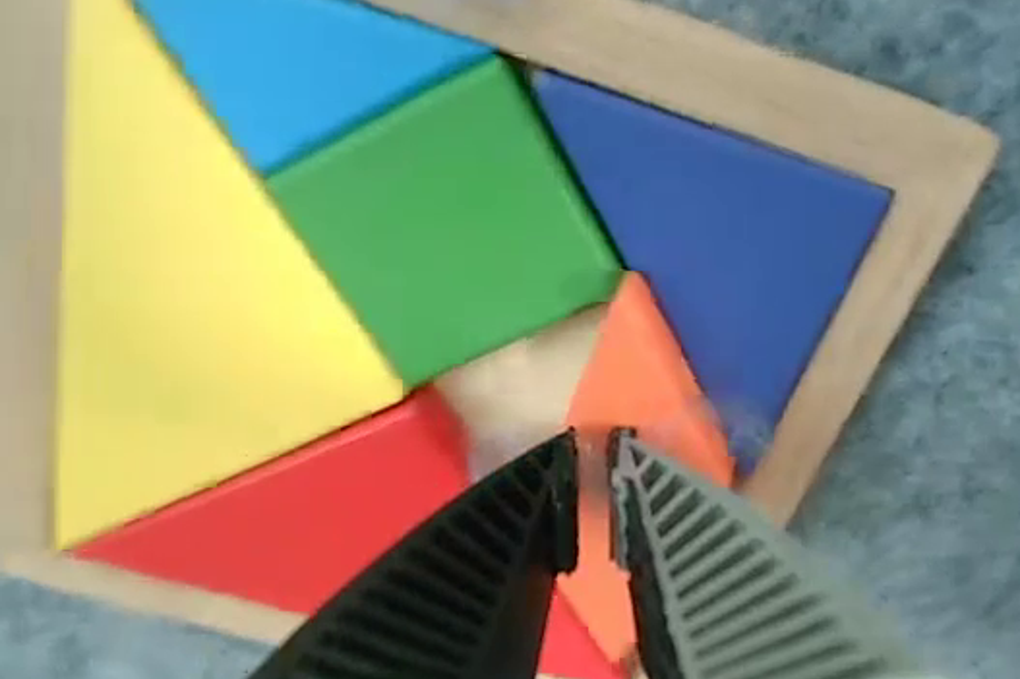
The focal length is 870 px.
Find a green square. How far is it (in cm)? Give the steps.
Location: (446, 217)
Endpoints: (339, 291), (566, 167)
Size in pixels = √((566 − 339)² + (291 − 167)²) = 259 px
True size ≈ 3.5 cm
Distance = focal length × true size / size in pixels = 870 × 3.5 / 259 = 11.8 cm
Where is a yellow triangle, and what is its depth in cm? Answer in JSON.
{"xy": [213, 353], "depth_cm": 12.1}
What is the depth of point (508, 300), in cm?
11.6
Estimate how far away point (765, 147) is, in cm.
10.8
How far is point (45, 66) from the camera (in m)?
0.10
